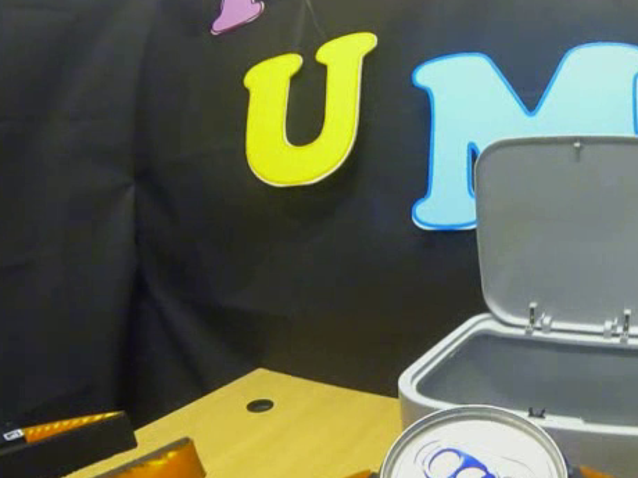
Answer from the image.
[request] Which is closer to the camera if you compare the point at (x=104, y=208) and the point at (x=581, y=164)?
(a) the point at (x=581, y=164)
(b) the point at (x=104, y=208)
[reply] a
[request] Which is closer to the camera if you compare the point at (x=225, y=377) and the point at (x=332, y=172)?
(a) the point at (x=225, y=377)
(b) the point at (x=332, y=172)
[reply] b
[request] Which is closer to the camera if you compare the point at (x=352, y=173) and the point at (x=566, y=293)?
(a) the point at (x=566, y=293)
(b) the point at (x=352, y=173)
[reply] a
[request] Taking depth into account, what's the distance between the point at (x=581, y=164) and the point at (x=566, y=293)?
(a) 0.091 m
(b) 0.208 m
(c) 0.137 m
(d) 0.315 m
[reply] c
[request] Quick one: depth of the point at (x=190, y=255)?
(a) 0.312 m
(b) 1.825 m
(c) 1.012 m
(d) 0.562 m
[reply] c
[request] From the point at (x=225, y=377), how far is the point at (x=352, y=173)?
(a) 0.645 m
(b) 0.291 m
(c) 0.433 m
(d) 0.960 m
[reply] a
[request] Any idea how far the point at (x=104, y=208) is from the point at (x=332, y=172)?
(a) 0.306 m
(b) 0.647 m
(c) 0.939 m
(d) 0.445 m
[reply] b
